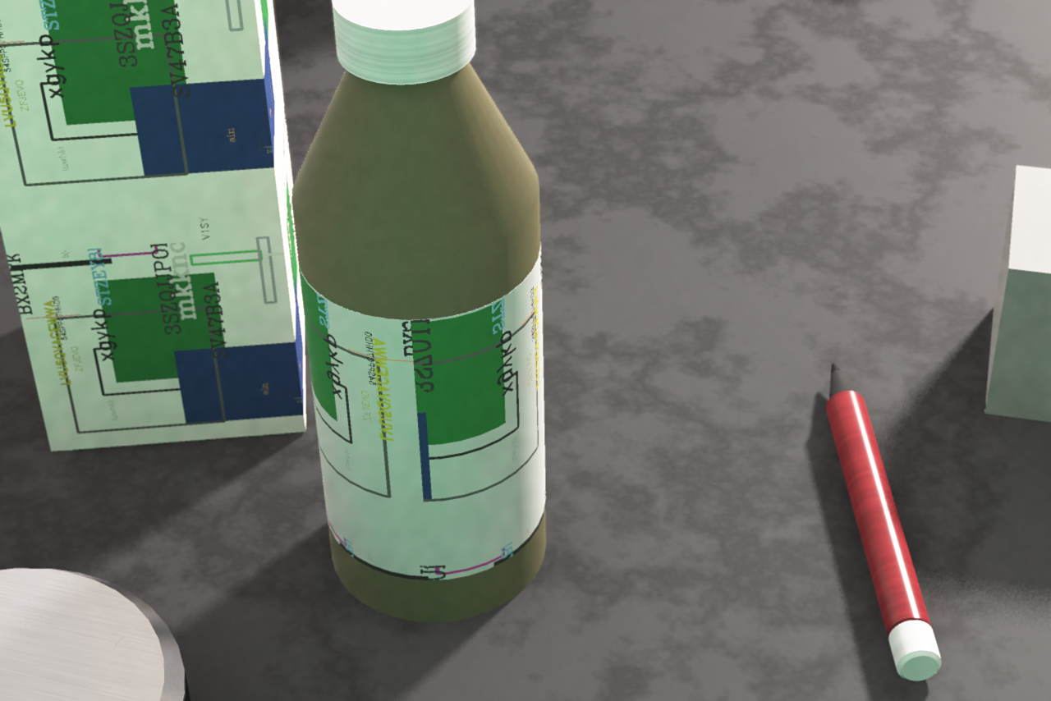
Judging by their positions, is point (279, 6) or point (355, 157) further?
point (279, 6)

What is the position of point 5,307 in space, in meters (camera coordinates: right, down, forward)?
(-0.159, -0.013, 0.604)

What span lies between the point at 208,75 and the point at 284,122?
0.278ft

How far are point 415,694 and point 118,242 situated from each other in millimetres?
139

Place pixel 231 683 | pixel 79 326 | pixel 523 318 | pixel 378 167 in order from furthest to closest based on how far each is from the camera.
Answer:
1. pixel 79 326
2. pixel 231 683
3. pixel 523 318
4. pixel 378 167

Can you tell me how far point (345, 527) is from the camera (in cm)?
49.1

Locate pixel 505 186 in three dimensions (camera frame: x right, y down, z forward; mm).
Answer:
(-4, -36, 434)

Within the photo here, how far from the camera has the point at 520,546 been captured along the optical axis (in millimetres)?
495

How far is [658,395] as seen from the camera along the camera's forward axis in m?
0.565

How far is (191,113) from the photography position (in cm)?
48.7

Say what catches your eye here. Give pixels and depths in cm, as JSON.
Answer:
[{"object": "pen", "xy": [881, 533], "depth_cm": 50.4}]

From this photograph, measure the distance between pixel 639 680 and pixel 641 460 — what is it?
80 millimetres

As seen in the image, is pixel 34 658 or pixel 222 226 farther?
pixel 222 226

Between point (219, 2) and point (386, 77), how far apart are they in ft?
0.244

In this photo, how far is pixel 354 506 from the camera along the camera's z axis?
48.2cm

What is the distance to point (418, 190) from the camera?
42.4 cm

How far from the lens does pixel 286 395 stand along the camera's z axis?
54.6 centimetres

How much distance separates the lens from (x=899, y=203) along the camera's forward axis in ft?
2.094
